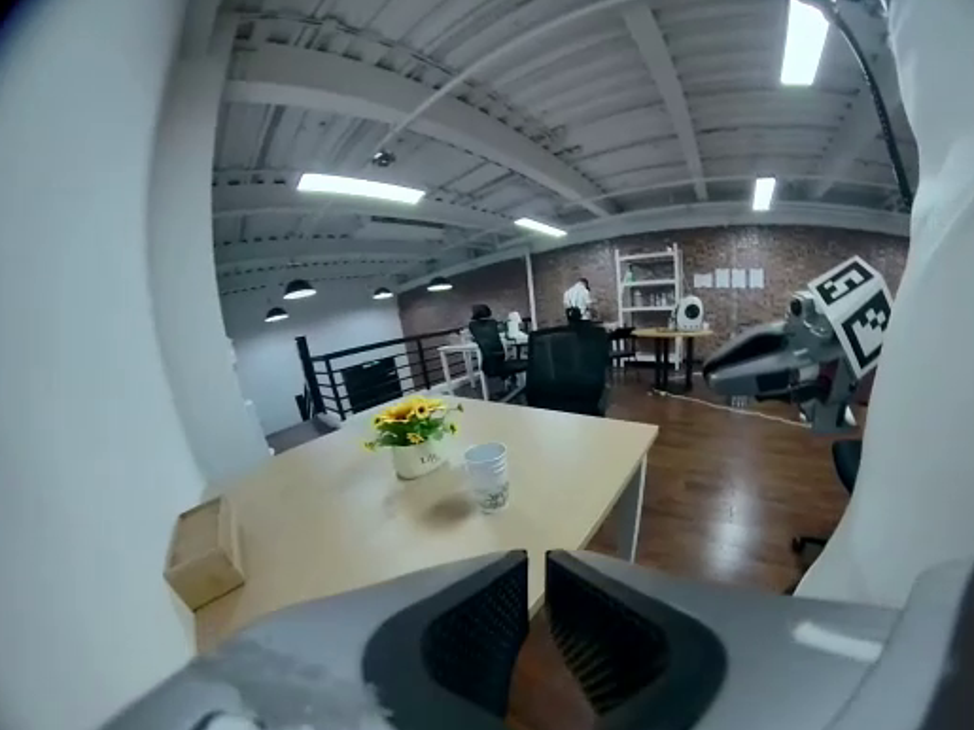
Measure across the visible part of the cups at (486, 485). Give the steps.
Physical span ≈ 11.8 cm
Edges: (484, 445), (489, 513)
Span in pixels = √((489 − 484)² + (513 − 445)²) = 68 px
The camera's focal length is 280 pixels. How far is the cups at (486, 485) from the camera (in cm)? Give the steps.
Distance from the camera = focal length × physical span / span in pixels = 280 × 11.8 / 68 = 48.6 cm
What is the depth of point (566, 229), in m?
4.314
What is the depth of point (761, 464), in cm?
162.1
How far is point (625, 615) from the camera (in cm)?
6.3
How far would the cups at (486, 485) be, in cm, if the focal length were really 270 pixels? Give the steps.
Distance from the camera = focal length × physical span / span in pixels = 270 × 11.8 / 68 = 46.9 cm
